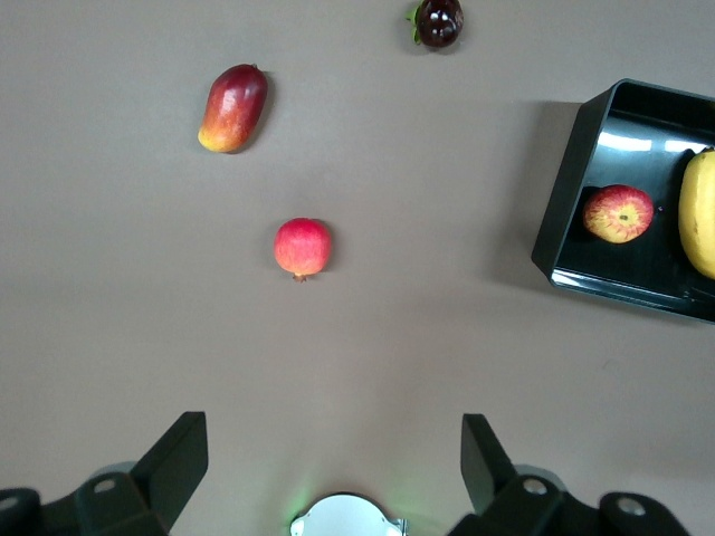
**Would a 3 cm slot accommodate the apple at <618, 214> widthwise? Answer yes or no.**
no

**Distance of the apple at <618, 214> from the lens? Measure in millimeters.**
~532 mm

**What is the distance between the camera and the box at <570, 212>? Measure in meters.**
~0.509 m

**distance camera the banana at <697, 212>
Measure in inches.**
~21.8 in

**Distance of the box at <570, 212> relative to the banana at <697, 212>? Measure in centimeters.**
~19.2 cm

